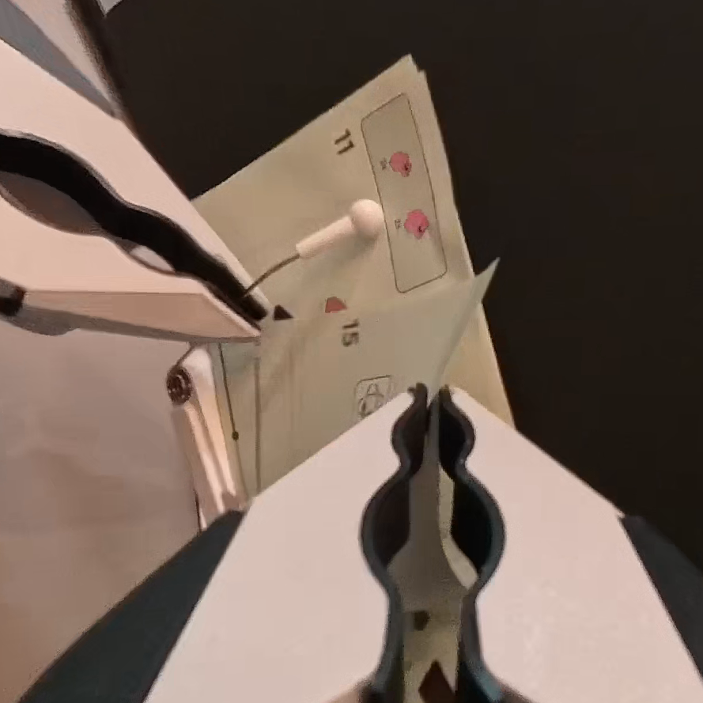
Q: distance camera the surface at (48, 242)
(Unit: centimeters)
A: 17.4 centimeters, roughly.
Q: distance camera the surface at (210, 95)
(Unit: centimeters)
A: 23.7 centimeters, roughly.
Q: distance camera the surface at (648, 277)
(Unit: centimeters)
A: 14.5 centimeters, roughly.
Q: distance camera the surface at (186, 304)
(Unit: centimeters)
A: 18.9 centimeters, roughly.
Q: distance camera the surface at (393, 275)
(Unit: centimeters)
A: 18.7 centimeters, roughly.
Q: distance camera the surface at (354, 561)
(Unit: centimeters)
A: 8.3 centimeters, roughly.
